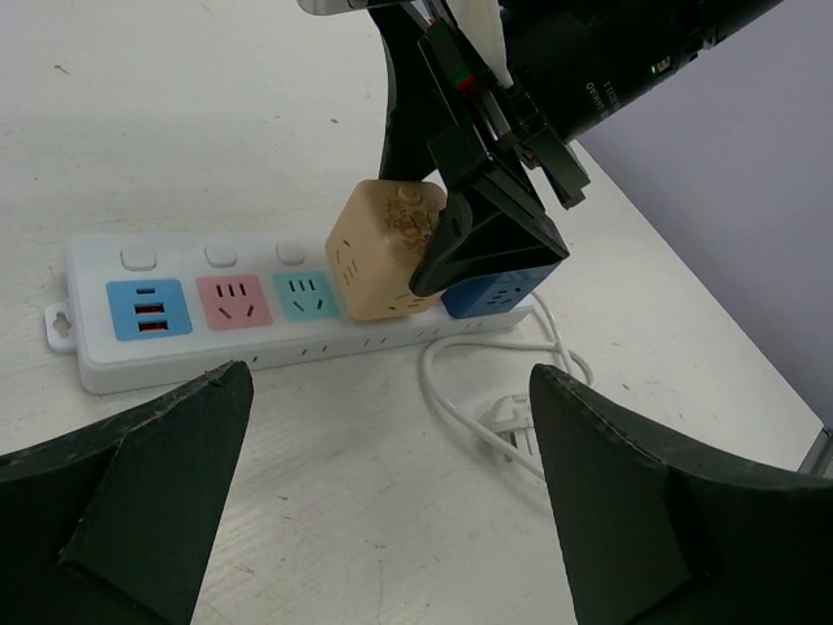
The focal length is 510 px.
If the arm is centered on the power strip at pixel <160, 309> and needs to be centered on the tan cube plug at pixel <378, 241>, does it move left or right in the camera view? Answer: right
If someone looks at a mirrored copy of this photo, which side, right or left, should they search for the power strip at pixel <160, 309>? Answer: right
